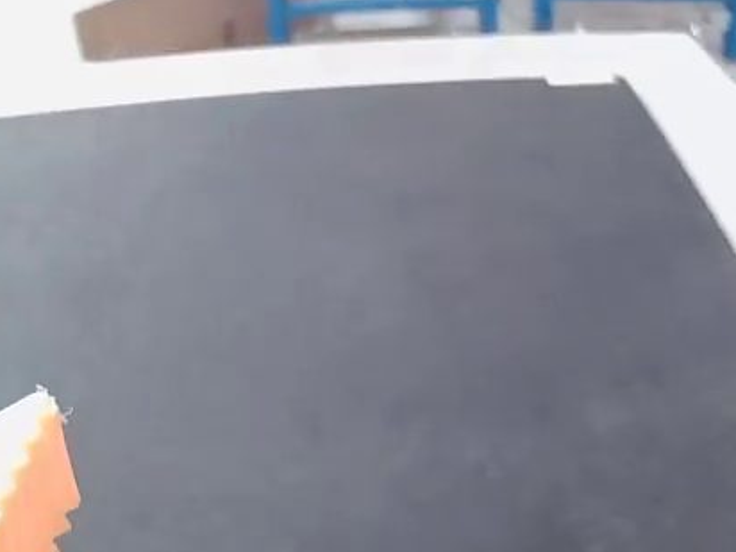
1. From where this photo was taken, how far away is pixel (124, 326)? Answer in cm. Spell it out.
sixty centimetres
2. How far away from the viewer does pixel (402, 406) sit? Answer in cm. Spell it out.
fifty-two centimetres
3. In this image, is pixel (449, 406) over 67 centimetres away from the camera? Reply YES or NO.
NO
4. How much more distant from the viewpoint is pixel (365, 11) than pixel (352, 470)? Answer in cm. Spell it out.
two hundred sixty-three centimetres
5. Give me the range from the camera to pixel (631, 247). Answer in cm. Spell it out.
sixty-four centimetres
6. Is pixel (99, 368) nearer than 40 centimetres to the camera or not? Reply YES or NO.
NO
